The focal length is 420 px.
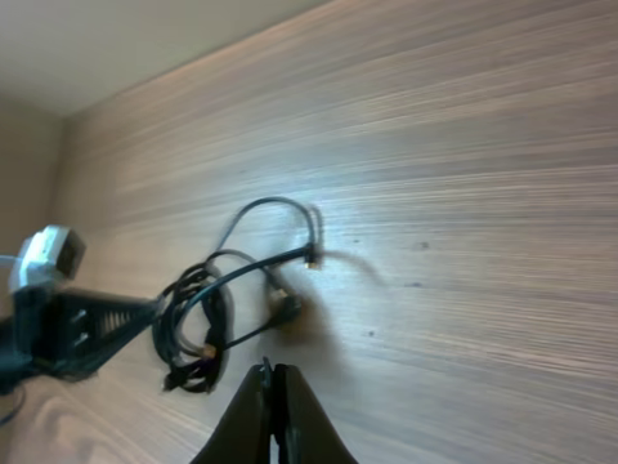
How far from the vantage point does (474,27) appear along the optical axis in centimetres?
38.9

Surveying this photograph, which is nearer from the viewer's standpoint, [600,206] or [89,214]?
[600,206]

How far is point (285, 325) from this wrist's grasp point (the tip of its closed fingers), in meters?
0.37

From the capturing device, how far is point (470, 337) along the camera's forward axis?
0.35 m

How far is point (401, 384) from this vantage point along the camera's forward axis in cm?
37.2

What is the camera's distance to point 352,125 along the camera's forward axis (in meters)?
0.45

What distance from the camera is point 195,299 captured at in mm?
378

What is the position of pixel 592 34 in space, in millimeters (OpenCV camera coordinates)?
(216, -151, 333)

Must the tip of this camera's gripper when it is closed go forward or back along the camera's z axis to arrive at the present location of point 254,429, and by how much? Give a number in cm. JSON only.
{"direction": "back", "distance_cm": 3.1}

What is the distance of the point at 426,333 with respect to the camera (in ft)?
1.21

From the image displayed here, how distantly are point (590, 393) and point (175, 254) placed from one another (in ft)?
1.60

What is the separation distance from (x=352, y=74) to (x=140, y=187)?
40.1cm

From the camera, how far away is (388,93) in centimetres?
43.0

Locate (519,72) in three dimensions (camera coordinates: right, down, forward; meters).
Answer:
(0.174, -0.132, 0.359)

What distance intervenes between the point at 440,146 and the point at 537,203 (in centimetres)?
9.5

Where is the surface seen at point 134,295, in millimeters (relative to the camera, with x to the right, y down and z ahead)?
(-273, 100, 633)

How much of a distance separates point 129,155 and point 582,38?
2.125ft

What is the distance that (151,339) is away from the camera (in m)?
0.59

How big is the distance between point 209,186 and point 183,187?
60 mm

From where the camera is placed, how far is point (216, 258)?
536mm

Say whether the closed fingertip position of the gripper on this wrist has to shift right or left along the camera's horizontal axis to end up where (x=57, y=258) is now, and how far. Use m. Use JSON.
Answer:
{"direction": "left", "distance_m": 0.220}

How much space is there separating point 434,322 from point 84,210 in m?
0.70

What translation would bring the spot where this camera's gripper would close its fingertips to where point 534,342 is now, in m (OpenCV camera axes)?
(0.174, 0.047, 0.227)

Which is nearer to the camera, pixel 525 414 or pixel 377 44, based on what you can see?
pixel 525 414

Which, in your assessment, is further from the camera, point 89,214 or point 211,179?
point 89,214

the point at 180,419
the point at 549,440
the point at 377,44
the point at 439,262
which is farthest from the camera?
the point at 180,419

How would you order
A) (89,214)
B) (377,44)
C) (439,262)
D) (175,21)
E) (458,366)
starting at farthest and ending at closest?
(89,214) → (175,21) → (377,44) → (439,262) → (458,366)
